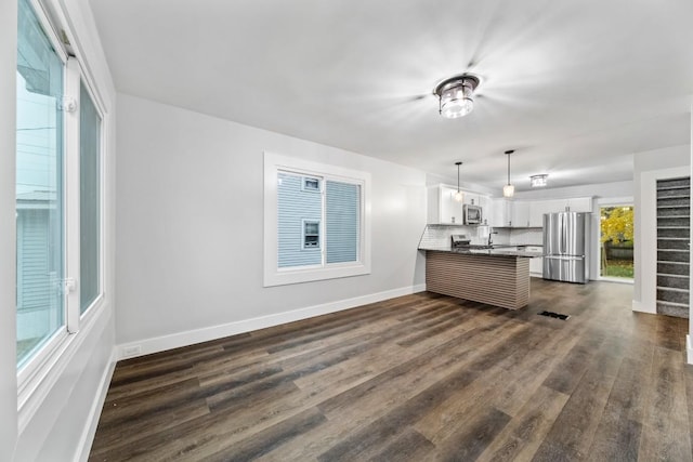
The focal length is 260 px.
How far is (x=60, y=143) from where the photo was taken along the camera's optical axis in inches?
51.9

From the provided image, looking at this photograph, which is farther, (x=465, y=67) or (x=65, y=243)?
(x=465, y=67)

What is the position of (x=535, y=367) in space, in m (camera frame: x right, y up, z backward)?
(1.71, -1.23, -2.38)

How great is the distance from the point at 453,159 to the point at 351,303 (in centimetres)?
303

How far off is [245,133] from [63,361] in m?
2.67

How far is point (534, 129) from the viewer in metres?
3.22

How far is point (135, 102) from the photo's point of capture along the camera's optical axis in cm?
253

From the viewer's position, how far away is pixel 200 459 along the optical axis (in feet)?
4.68

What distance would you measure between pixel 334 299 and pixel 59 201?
3.19m

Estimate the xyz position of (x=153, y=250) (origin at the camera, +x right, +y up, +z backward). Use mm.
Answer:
(-1919, -193, -2609)

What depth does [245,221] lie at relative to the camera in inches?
124

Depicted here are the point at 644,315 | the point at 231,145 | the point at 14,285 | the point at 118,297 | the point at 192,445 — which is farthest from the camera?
the point at 644,315

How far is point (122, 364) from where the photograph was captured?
2.39 m

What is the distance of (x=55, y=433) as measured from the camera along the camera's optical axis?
3.49ft

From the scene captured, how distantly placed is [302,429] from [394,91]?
8.96 feet

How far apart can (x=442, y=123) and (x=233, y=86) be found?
7.46ft

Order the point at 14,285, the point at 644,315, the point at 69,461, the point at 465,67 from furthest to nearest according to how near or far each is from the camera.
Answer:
the point at 644,315, the point at 465,67, the point at 69,461, the point at 14,285

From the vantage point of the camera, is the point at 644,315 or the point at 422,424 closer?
the point at 422,424

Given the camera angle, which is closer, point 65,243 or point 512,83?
point 65,243

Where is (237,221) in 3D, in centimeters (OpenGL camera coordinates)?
(-128, 11, -310)

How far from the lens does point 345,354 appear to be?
8.64 ft

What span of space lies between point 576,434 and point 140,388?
119 inches

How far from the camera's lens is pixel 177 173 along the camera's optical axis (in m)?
2.73
